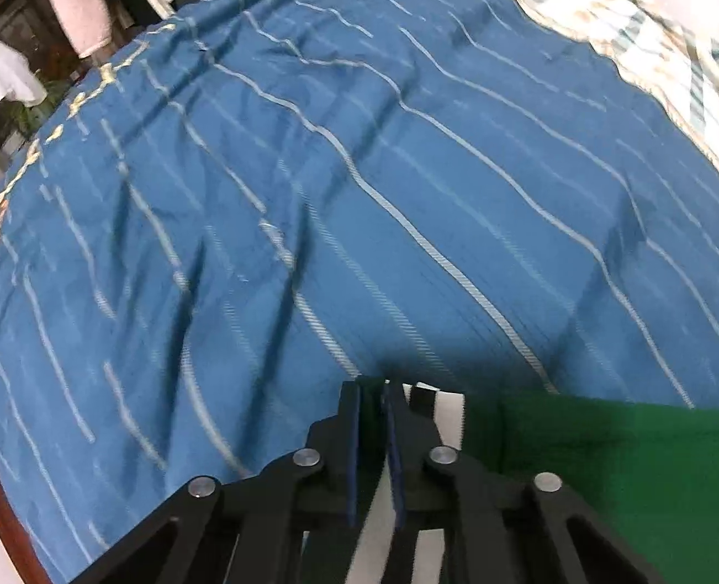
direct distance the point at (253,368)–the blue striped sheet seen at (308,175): 110mm
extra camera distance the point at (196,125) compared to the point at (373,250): 53mm
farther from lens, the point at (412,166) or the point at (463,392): the point at (412,166)
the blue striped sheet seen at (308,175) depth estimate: 184mm
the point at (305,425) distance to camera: 136mm
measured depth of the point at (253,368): 144mm
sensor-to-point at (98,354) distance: 154mm
